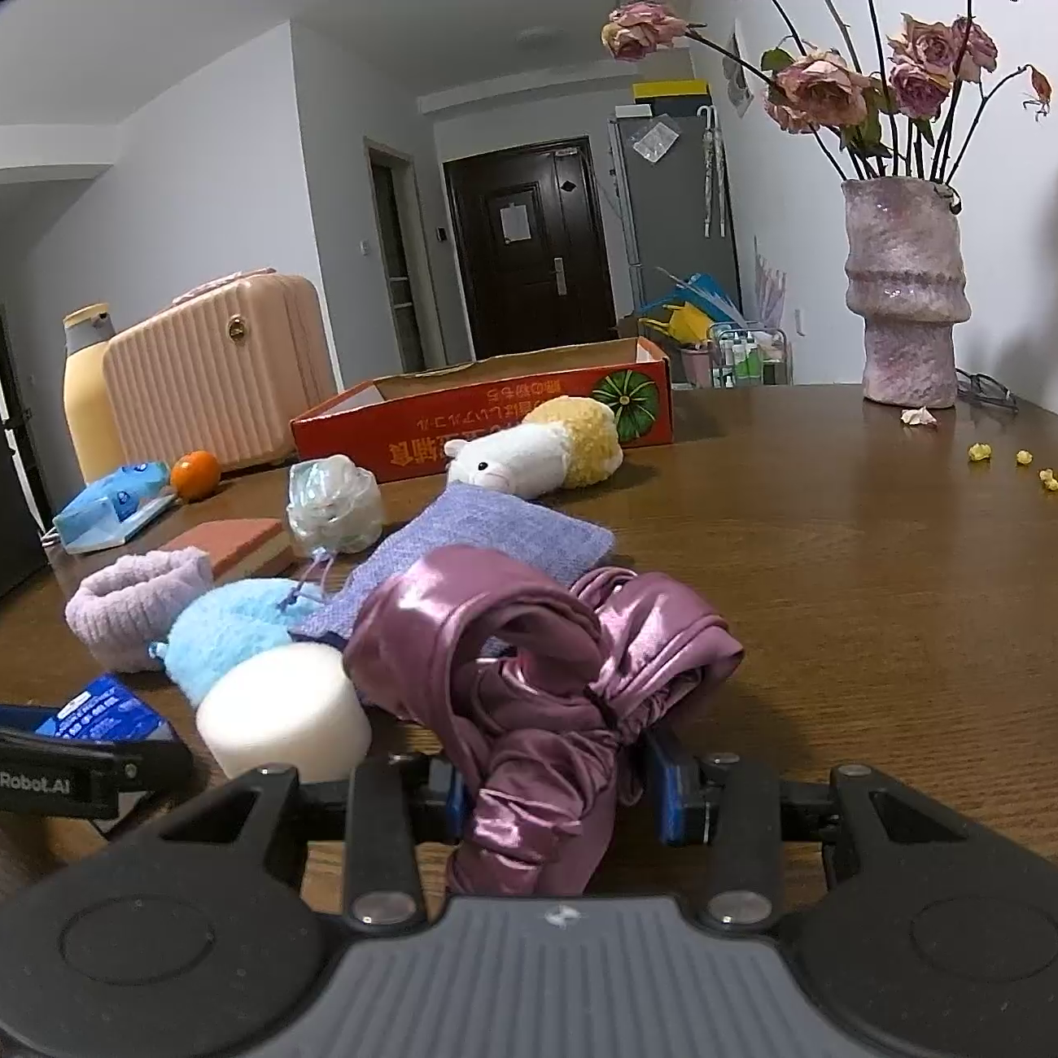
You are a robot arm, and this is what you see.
Sanity check: how long is the plush toy at pixel (x=565, y=442) really?
4.5 inches

Measure the orange at pixel (x=194, y=475) to the lilac pouch at pixel (x=533, y=534), straight line.
21.0 inches

Please give distance of the red cardboard box at pixel (x=393, y=424) from the plush toy at pixel (x=565, y=442).
7.0 inches

The plush toy at pixel (x=565, y=442) width?
2.0 inches

Tell me the distance from the viewpoint to the orange.
23.4 inches

